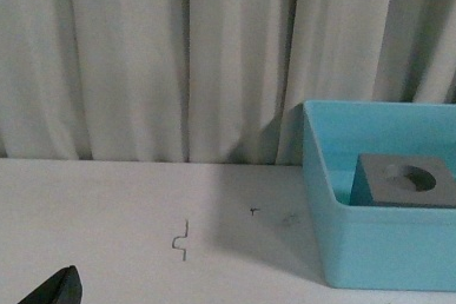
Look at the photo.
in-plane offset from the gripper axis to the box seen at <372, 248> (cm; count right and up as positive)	(13.1, -20.2)
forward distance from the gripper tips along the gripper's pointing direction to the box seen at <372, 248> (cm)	25.7
